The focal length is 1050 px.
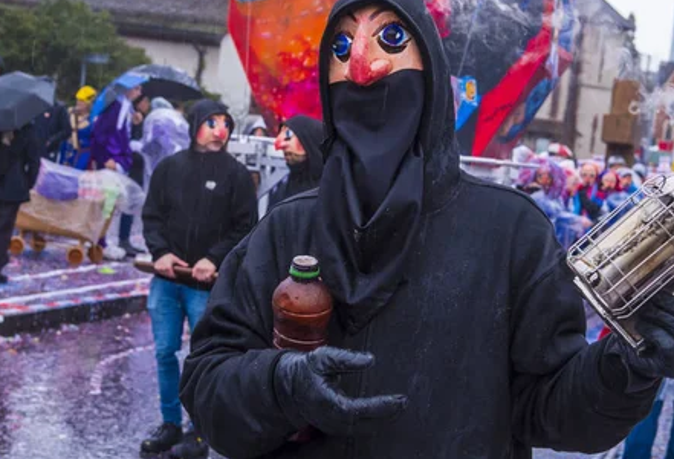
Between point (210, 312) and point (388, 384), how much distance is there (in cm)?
43

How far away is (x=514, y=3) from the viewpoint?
21.6 ft

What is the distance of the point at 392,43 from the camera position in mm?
2300

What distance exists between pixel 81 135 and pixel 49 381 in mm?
6328

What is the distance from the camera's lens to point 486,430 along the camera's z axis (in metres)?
2.16

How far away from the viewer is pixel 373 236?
2.12m

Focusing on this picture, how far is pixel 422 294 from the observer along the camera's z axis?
2.17 m

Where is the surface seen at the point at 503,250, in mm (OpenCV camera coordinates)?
(353, 44, 2219)

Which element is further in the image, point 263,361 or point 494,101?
point 494,101

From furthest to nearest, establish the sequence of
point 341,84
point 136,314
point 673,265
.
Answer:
point 136,314 → point 341,84 → point 673,265

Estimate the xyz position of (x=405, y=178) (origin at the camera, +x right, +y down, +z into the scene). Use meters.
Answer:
(0.14, -0.10, 2.15)

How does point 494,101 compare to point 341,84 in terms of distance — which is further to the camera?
point 494,101

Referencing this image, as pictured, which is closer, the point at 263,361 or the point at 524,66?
the point at 263,361

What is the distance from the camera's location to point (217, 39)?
2905 cm

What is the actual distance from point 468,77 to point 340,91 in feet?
15.1

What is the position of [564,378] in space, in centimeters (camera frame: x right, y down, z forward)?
(46, 30, 212)

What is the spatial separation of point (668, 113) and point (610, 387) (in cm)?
1926

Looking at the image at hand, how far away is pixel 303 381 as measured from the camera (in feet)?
6.36

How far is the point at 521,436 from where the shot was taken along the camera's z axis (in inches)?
88.2

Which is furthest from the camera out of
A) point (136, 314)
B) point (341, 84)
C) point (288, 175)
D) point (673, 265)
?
point (136, 314)

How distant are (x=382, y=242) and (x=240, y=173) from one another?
4.02 meters

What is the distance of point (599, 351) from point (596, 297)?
0.40ft

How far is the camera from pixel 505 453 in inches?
86.7
